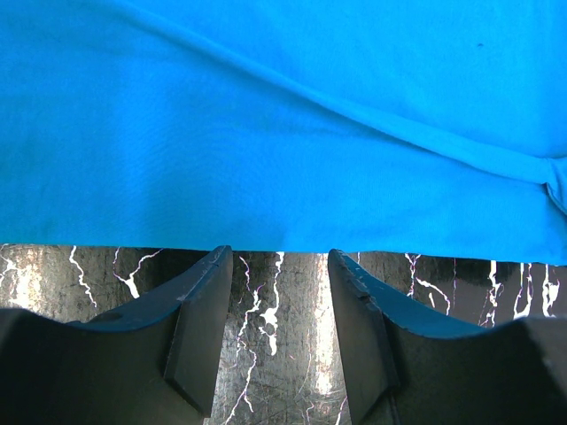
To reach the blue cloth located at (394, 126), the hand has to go right.
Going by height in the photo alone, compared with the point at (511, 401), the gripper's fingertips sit higher.
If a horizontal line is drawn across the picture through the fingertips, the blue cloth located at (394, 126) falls above it.
